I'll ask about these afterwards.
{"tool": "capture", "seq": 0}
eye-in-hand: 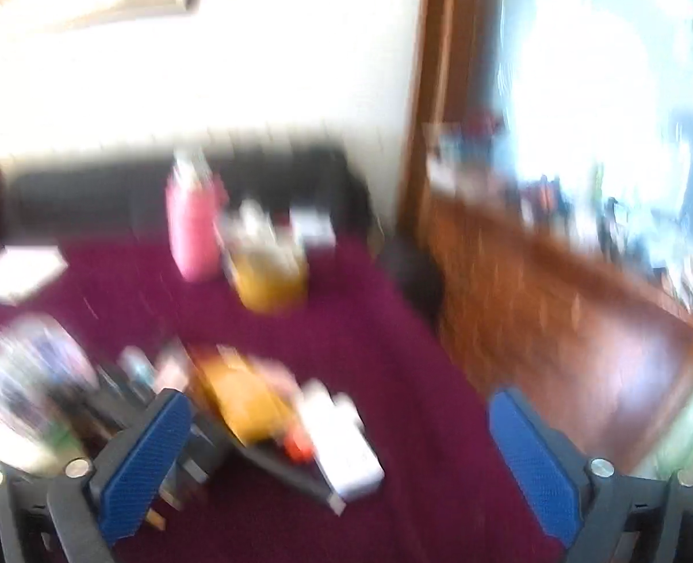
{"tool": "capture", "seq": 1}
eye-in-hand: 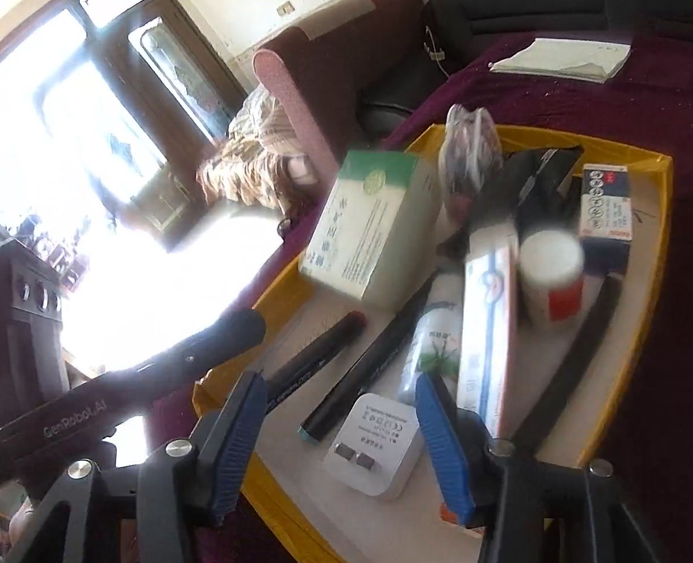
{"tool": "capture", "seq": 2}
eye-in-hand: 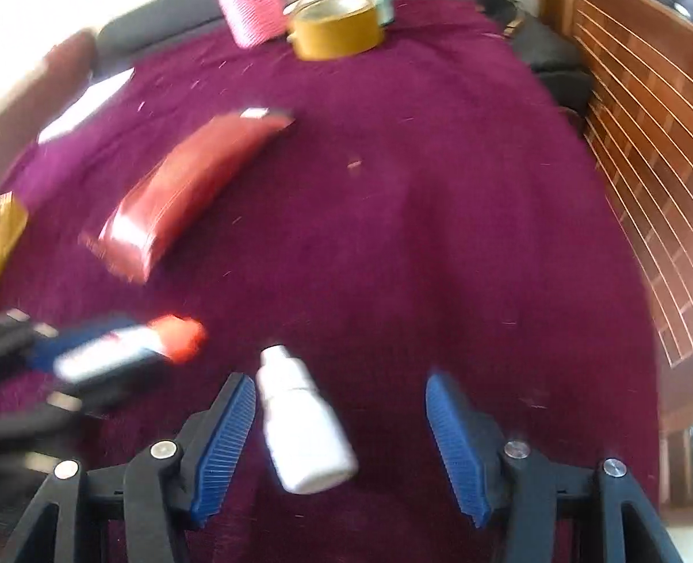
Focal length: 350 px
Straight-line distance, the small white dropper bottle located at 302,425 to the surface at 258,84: 14.0 in.
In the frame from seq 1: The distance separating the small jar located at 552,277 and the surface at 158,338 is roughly 86.0 in.
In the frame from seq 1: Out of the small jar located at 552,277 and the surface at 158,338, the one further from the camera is the surface at 158,338.
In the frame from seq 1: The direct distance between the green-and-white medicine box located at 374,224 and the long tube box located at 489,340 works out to 4.2 in.
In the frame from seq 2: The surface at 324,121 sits 10.3 in from the camera.
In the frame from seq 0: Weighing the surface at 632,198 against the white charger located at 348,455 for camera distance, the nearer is the white charger located at 348,455.
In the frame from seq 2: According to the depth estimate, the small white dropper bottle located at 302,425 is 4.3 in from the camera.
